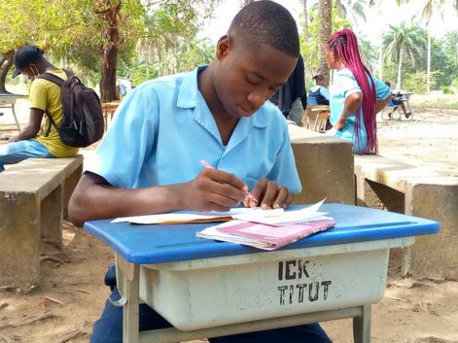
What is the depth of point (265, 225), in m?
1.430
